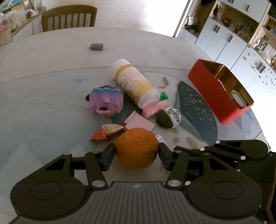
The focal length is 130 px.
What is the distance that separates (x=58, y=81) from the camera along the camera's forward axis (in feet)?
0.749

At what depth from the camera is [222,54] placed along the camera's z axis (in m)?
1.671

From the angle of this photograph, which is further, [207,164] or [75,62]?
[75,62]

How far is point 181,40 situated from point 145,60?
1.228 feet

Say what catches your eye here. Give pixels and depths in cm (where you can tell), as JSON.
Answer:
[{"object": "counter", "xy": [43, 107], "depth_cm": 18.8}, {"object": "green cap", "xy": [164, 97], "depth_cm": 25.4}, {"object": "red box", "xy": [212, 91], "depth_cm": 28.1}, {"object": "wooden chair", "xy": [69, 10]}, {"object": "purple toy", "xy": [106, 101], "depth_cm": 17.5}, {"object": "dark cap", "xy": [164, 119], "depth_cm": 22.0}]

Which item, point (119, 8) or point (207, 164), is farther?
point (119, 8)

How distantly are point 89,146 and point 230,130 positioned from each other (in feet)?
1.082

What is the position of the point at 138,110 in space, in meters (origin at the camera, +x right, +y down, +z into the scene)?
(0.005, -0.007, 0.234)

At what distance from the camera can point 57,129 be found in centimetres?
17.6

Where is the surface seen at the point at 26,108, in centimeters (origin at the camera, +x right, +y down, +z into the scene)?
(-20.4, -1.2, 17.7)

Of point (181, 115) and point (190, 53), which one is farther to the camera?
point (190, 53)

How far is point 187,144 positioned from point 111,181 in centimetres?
14.4

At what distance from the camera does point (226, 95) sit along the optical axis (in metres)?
0.246

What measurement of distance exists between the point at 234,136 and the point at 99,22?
1212 mm

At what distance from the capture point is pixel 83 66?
0.269 meters

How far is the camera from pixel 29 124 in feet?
0.539

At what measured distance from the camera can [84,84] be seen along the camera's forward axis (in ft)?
0.785

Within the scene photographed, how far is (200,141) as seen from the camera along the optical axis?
0.744 ft
